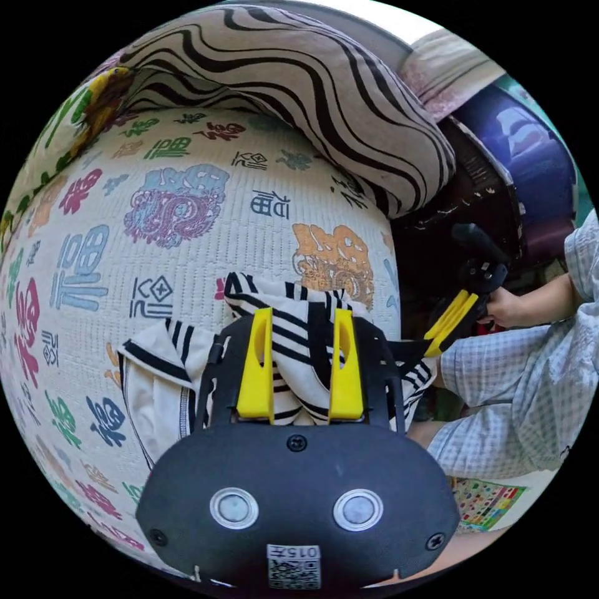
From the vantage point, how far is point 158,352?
0.493 ft

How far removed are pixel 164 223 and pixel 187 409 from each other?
0.248 metres

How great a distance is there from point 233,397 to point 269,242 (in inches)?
8.78

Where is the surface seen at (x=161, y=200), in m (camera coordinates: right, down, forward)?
(-0.222, -0.166, 0.191)

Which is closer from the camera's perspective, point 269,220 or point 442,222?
point 269,220

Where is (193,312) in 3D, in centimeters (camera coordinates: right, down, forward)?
(-12.9, 0.7, 18.2)

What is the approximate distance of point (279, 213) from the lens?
0.264m

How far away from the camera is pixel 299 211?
0.927 feet

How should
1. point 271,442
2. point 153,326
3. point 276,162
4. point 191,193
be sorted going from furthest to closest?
point 276,162, point 191,193, point 153,326, point 271,442

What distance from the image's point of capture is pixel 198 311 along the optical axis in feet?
0.607

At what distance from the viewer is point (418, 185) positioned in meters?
0.302

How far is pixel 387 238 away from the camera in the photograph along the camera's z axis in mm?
373

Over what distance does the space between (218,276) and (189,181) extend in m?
0.197

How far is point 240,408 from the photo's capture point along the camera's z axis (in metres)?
0.061

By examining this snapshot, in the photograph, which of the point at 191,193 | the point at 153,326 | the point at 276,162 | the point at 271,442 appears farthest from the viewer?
the point at 276,162

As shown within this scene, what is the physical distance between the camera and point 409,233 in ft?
1.516

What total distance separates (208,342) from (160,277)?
0.106 metres

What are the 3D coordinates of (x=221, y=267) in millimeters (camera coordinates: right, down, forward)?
(-104, -49, 207)

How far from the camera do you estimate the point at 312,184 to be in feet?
1.029

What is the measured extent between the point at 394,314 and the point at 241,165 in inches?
16.56

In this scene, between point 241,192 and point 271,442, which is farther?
point 241,192

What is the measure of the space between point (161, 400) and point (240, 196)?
12.28 inches

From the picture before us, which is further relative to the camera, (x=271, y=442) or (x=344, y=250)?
(x=344, y=250)
